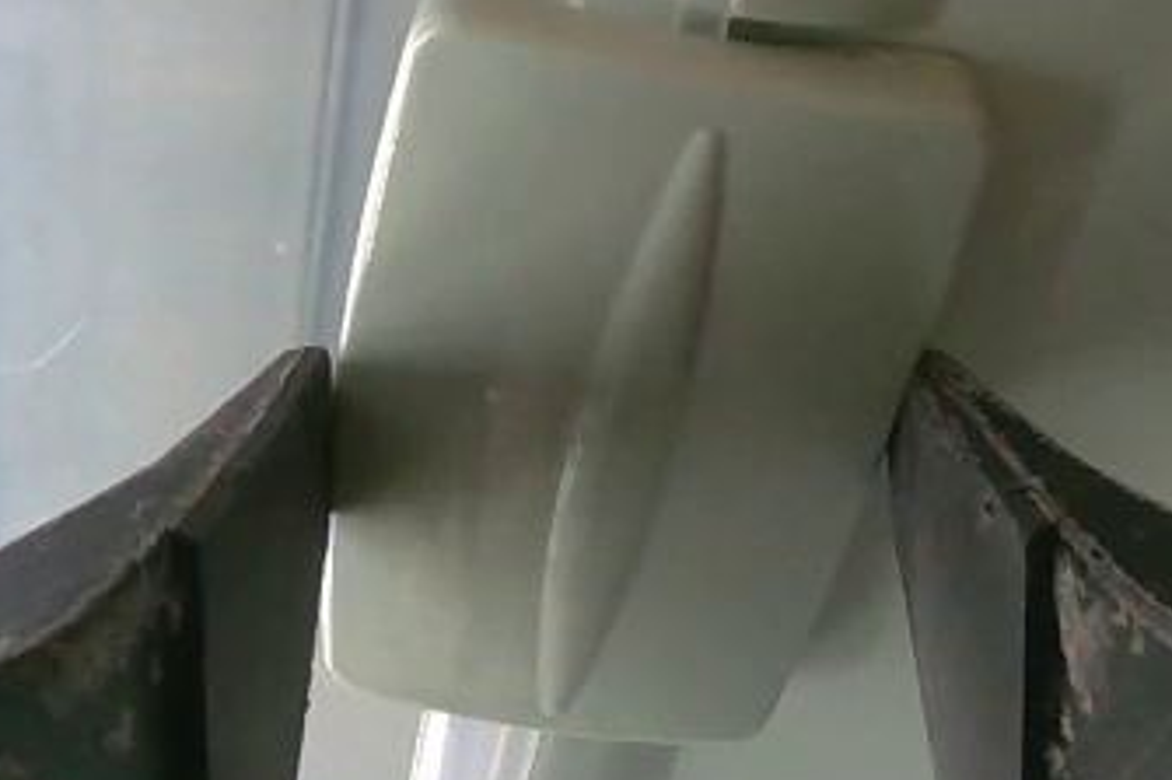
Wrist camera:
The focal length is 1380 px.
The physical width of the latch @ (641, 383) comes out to 53mm.
